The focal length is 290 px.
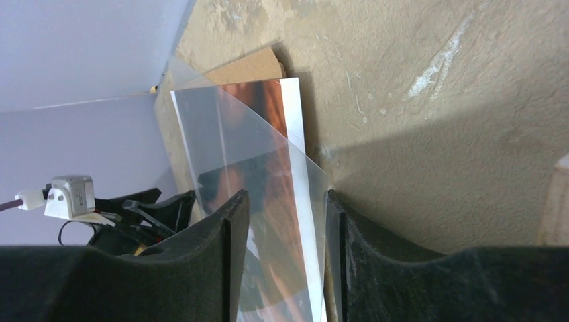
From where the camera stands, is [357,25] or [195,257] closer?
[195,257]

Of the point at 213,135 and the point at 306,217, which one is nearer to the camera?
the point at 306,217

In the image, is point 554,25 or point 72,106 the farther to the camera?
point 72,106

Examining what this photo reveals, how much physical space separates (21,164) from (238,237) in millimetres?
641

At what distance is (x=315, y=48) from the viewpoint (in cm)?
12.5

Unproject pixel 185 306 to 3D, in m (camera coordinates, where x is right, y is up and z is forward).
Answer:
(-0.022, -0.030, 0.062)

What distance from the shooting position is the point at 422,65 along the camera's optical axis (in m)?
0.087

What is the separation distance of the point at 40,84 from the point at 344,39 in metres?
0.510

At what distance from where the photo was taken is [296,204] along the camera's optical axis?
0.573ft

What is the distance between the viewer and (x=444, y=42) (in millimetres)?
80

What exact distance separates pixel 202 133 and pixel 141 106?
421 mm

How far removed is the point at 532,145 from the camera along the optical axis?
0.229ft

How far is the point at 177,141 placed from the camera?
18.46 inches

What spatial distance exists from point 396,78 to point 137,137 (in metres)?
0.660

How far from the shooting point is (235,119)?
218 millimetres

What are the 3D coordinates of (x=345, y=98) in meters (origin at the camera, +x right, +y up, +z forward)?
(0.023, 0.027, 0.118)

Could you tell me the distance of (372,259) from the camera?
6.7cm
